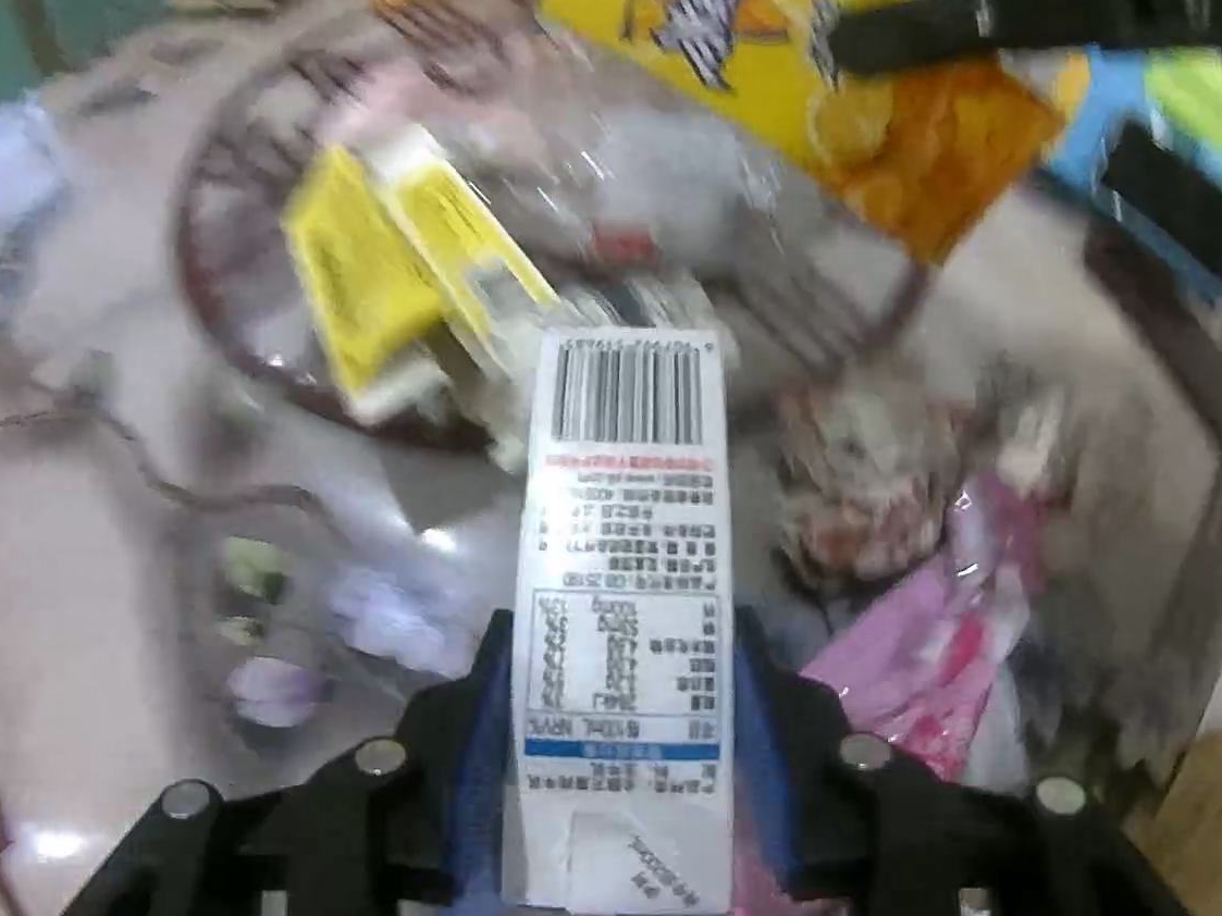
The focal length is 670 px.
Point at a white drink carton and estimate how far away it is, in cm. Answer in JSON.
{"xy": [624, 539], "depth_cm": 11.5}
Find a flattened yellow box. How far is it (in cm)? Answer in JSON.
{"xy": [400, 267], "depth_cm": 18.8}
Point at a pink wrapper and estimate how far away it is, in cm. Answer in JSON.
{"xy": [935, 669], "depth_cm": 18.1}
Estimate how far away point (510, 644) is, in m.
0.108
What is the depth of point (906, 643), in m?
0.187
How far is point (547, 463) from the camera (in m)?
0.122
